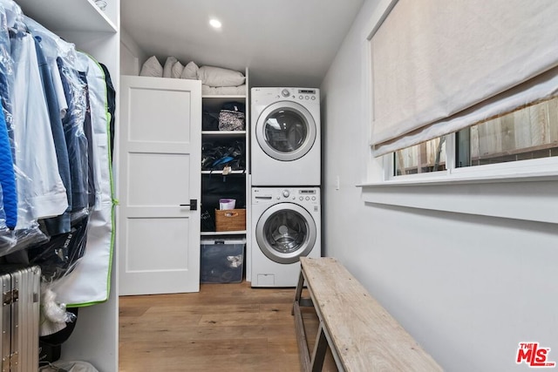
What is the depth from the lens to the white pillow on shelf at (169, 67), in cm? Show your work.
Opposite edges: (172, 56), (166, 77)
True size across the line of sight ≈ 22.8 cm
Apparent size = √((172 - 166)² + (77 - 56)²) = 22 px
Focal length ≈ 230 px
Depth = focal length × true size / apparent size = 230 × 22.8 / 22 = 238.4 cm
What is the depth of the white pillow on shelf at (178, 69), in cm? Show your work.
Opposite edges: (179, 61), (174, 78)
True size across the line of sight ≈ 17.6 cm
Apparent size = √((179 - 174)² + (78 - 61)²) = 18 px
Depth = focal length × true size / apparent size = 230 × 17.6 / 18 = 224.9 cm
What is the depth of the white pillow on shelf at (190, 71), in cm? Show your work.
Opposite edges: (180, 76), (198, 76)
True size across the line of sight ≈ 18.3 cm
Apparent size = 198 - 180 = 18 px
Depth = focal length × true size / apparent size = 230 × 18.3 / 18 = 233.8 cm
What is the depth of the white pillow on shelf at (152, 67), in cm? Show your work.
Opposite edges: (140, 69), (163, 69)
True size across the line of sight ≈ 22.2 cm
Apparent size = 163 - 140 = 23 px
Depth = focal length × true size / apparent size = 230 × 22.2 / 23 = 222.0 cm
